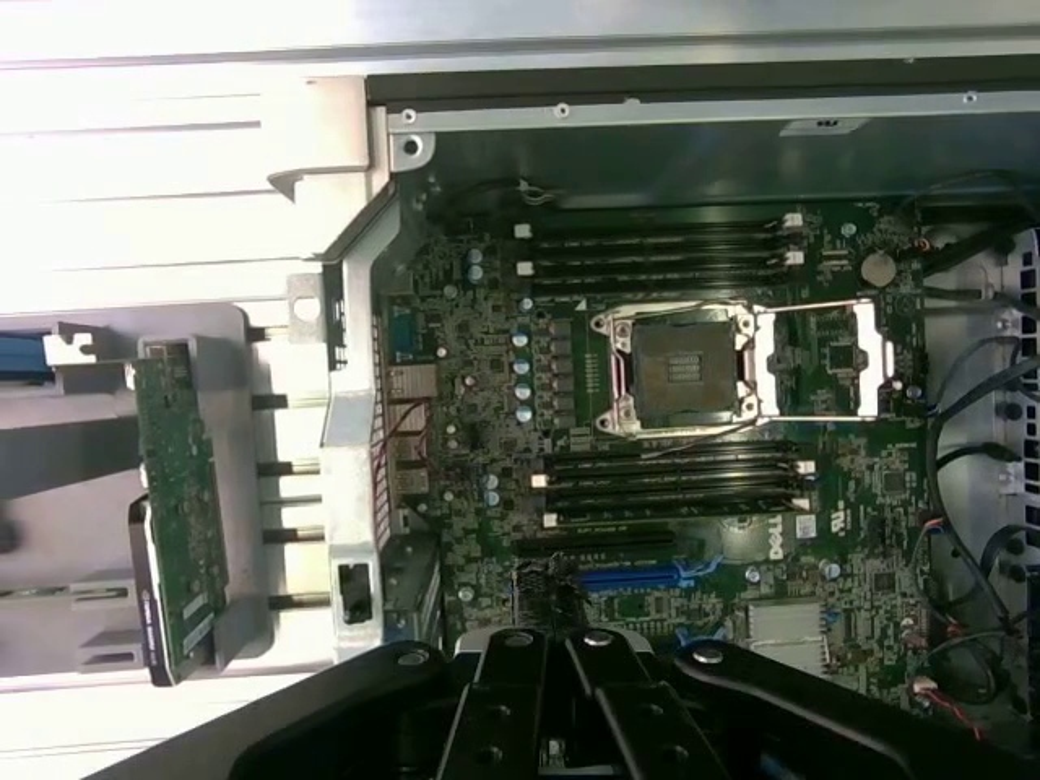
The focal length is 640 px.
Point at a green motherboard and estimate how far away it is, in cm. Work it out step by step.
Location: (759, 535)
Opposite edges: (651, 211), (654, 641)
Size in the image = √((654 − 651)² + (641 − 211)²) = 430 px
Physical size ≈ 24.4 cm
Distance from the camera = focal length × physical size ÷ size in the image = 640 × 24.4 ÷ 430 = 36.3 cm
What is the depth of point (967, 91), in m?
0.211
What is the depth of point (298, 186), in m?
0.210
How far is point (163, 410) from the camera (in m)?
0.302
